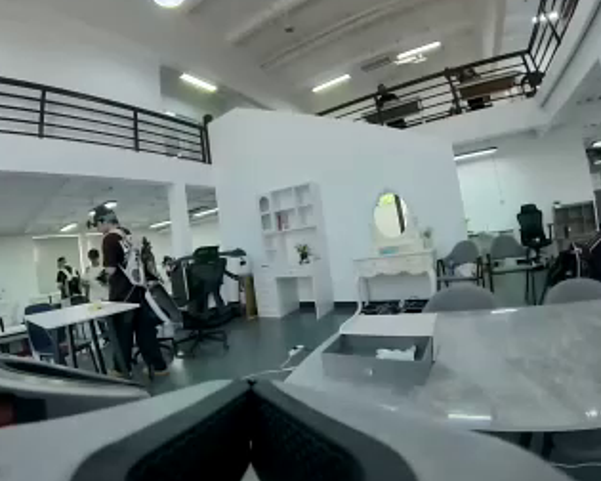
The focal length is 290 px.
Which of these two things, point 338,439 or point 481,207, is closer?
point 338,439

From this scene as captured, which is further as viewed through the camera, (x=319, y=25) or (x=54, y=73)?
(x=319, y=25)

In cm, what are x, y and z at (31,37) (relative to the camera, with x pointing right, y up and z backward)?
(-386.2, 309.1, -261.8)

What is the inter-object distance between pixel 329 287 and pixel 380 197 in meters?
1.419

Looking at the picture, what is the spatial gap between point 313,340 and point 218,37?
6389mm

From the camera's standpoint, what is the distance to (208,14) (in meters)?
4.770

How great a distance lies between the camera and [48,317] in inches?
63.63

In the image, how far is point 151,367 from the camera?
2.300m

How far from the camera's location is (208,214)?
18.163 feet

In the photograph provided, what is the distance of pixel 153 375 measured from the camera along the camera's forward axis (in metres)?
2.316

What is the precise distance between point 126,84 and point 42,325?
428.1 cm

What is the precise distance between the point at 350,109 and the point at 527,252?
416.9cm

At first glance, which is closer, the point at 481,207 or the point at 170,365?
the point at 170,365

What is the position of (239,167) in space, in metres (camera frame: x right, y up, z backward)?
(-1.029, 1.267, -4.774)

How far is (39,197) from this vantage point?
3.664 metres

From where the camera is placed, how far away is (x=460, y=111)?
4629mm

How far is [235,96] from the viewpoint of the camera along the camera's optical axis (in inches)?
232.64

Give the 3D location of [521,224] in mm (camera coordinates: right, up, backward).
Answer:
(4091, 293, -4776)

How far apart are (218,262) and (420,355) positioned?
2.632 metres

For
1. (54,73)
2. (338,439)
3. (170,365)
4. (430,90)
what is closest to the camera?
(338,439)

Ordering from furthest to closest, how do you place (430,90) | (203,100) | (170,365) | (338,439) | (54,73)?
1. (203,100)
2. (430,90)
3. (54,73)
4. (170,365)
5. (338,439)

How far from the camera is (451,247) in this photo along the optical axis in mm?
3412

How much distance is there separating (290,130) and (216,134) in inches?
63.00
